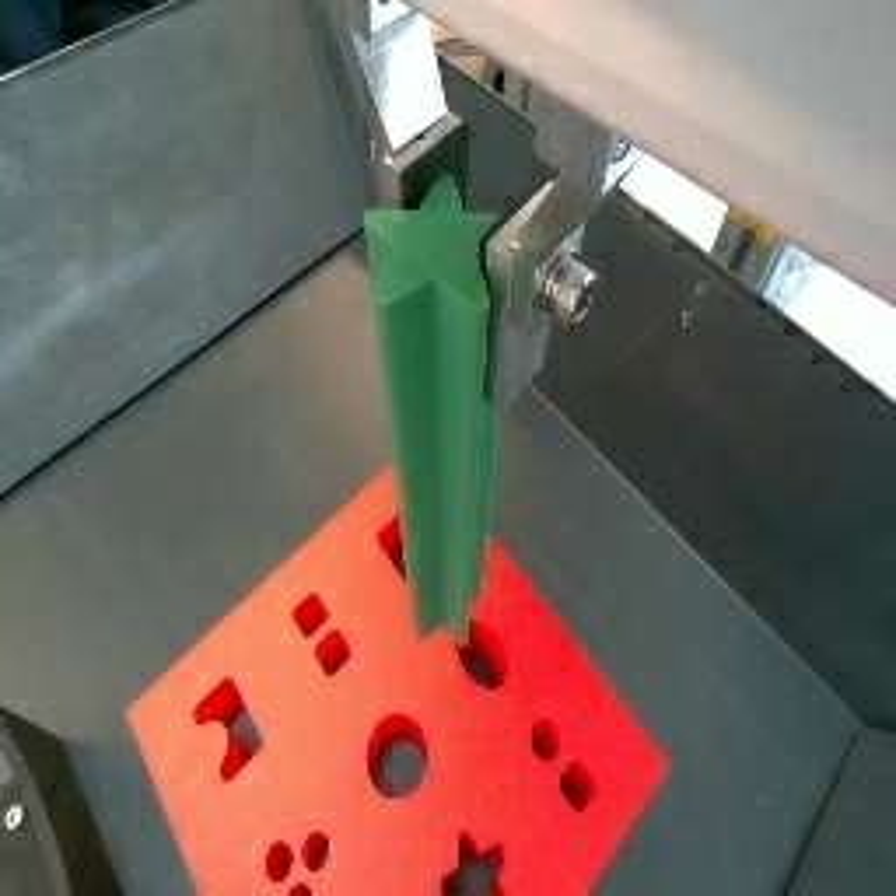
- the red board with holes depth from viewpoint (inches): 13
